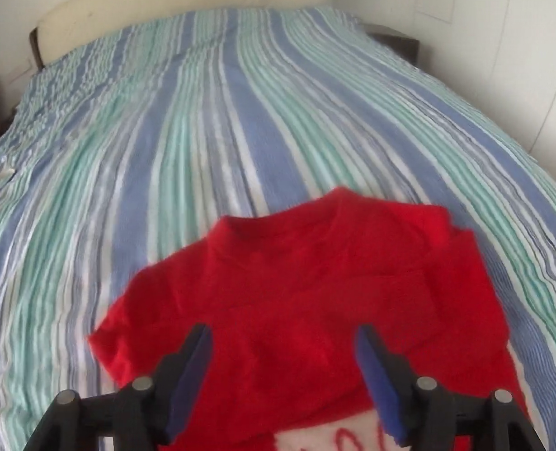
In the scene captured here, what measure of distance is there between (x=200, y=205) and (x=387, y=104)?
0.410 metres

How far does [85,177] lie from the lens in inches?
15.95

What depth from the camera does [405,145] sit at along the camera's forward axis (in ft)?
1.284

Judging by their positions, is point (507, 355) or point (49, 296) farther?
point (49, 296)

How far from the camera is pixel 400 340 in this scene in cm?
21.1

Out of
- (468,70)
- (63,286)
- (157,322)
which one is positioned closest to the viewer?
(157,322)

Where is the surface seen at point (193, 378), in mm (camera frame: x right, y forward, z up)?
(-29, 81, -51)

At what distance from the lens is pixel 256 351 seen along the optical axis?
0.704 feet

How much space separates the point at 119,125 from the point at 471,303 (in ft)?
2.314

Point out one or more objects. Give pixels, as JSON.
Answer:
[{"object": "cream headboard", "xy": [177, 7]}]

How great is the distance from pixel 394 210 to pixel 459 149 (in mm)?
227

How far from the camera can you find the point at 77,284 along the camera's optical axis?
26.5 cm

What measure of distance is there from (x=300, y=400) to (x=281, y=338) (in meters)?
0.056

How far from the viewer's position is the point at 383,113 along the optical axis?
0.462 meters

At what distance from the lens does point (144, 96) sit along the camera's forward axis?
651 millimetres

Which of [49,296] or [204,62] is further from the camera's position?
[204,62]

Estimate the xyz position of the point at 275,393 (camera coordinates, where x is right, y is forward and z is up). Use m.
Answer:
(-0.002, 0.191, -0.132)

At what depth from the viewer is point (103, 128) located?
53.9cm
